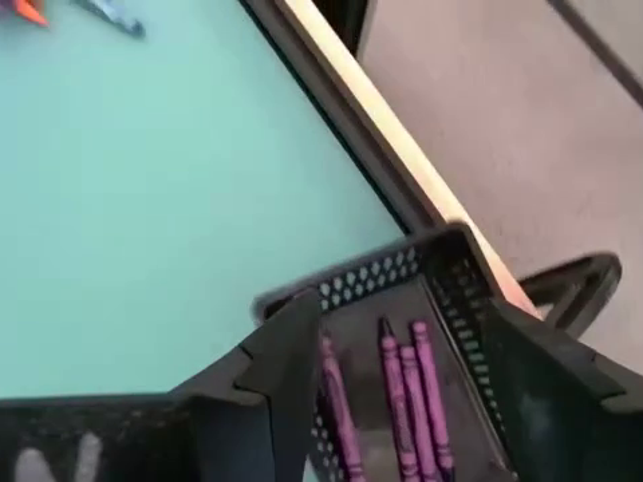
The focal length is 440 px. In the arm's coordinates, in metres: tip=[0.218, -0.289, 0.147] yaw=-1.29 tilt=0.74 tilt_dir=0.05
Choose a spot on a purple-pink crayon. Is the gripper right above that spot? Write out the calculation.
Purple-pink crayon: at (335, 387)
Where the gripper would land: (335, 363)
Offset right in the picture ≈ 0.000 m
Offset up in the picture ≈ -0.012 m
Picture right, in the arm's axes = (cos(yaw), sin(yaw)) = (cos(-1.29), sin(-1.29)) = (0.277, -0.961)
Picture up, in the arm's axes = (-sin(yaw), cos(yaw)) = (0.961, 0.277)
Move = offset right * picture right + offset up * picture up = 0.000 * (0.277, -0.961) + (-0.012) * (0.961, 0.277) = (-0.012, -0.003) m
New position = tip + move = (0.218, -0.289) + (-0.012, -0.003) = (0.206, -0.292) m
Length of the move = sqrt((-0.012)^2 + (-0.003)^2) = 0.012 m
Lined up (within 0.02 m)? 0.012 < 0.02, so yes
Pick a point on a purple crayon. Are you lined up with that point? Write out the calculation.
Purple crayon: at (403, 441)
Where the gripper would land: (335, 363)
Offset right in the picture ≈ 0.036 m
Offset up in the picture ≈ -0.038 m
Picture right, in the arm's axes = (cos(yaw), sin(yaw)) = (cos(-1.29), sin(-1.29)) = (0.277, -0.961)
Picture up, in the arm's axes = (-sin(yaw), cos(yaw)) = (0.961, 0.277)
Move = offset right * picture right + offset up * picture up = 0.036 * (0.277, -0.961) + (-0.038) * (0.961, 0.277) = (-0.027, -0.045) m
New position = tip + move = (0.218, -0.289) + (-0.027, -0.045) = (0.191, -0.334) m
Length of the move = sqrt((-0.027)^2 + (-0.045)^2) = 0.052 m
Lined up (within 0.02 m)? 0.052 >= 0.02, so no
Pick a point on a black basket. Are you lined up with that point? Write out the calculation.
Black basket: at (423, 279)
Where the gripper would land: (335, 363)
Offset right in the picture ≈ 0.050 m
Offset up in the picture ≈ 0.049 m
Picture right, in the arm's axes = (cos(yaw), sin(yaw)) = (cos(-1.29), sin(-1.29)) = (0.277, -0.961)
Picture up, in the arm's axes = (-sin(yaw), cos(yaw)) = (0.961, 0.277)
Move = offset right * picture right + offset up * picture up = 0.050 * (0.277, -0.961) + 0.049 * (0.961, 0.277) = (0.061, -0.034) m
New position = tip + move = (0.218, -0.289) + (0.061, -0.034) = (0.279, -0.323) m
Length of the move = sqrt(0.061^2 + (-0.034)^2) = 0.070 m
Lined up (within 0.02 m)? 0.070 >= 0.02, so no
